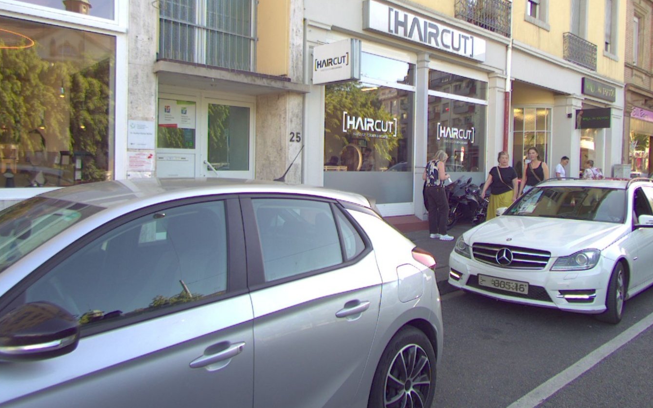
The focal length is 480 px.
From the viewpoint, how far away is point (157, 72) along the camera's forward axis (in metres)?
6.35

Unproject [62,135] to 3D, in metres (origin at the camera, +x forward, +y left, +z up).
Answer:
(8.46, 4.75, 1.19)

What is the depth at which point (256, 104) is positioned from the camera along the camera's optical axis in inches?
323

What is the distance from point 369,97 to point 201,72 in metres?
10.3

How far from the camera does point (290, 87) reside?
24.3 feet

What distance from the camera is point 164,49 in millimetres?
6988

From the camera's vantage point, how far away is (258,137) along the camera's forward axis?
322 inches

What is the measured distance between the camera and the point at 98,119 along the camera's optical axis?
690 centimetres

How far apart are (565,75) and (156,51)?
41.7 feet

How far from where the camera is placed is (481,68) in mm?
11752

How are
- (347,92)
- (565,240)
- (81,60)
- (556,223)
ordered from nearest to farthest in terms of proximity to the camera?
(565,240), (556,223), (81,60), (347,92)

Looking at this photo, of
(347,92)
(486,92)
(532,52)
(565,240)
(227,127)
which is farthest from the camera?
(347,92)

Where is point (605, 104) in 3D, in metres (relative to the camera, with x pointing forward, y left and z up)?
(14.83, -8.52, 2.95)

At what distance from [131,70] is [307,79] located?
2.92 m

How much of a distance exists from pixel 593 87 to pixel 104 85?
1499 centimetres

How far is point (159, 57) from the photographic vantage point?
270 inches

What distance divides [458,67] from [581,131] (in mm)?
6949

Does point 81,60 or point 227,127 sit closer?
point 81,60

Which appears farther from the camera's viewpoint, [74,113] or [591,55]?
[591,55]

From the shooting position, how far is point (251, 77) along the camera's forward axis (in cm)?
683

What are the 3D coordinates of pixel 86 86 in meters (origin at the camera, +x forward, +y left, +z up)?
(7.39, 3.80, 1.79)

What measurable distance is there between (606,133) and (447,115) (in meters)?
7.15

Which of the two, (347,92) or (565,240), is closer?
(565,240)
